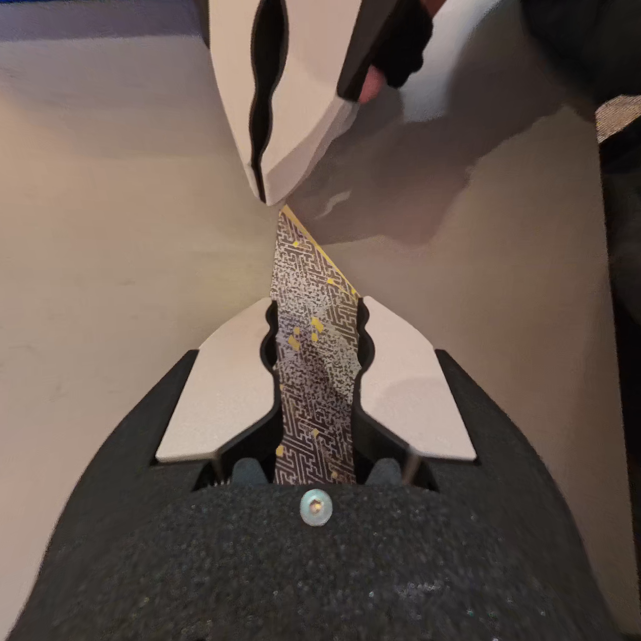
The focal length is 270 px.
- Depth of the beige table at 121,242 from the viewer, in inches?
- 6.7 inches
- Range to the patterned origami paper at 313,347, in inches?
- 6.2 inches
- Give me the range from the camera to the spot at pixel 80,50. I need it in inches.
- 7.3 inches
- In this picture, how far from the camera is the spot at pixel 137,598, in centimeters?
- 3.9 centimeters
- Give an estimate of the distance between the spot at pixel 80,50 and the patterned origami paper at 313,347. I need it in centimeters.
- 26.0 centimeters
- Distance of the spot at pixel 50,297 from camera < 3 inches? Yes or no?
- no
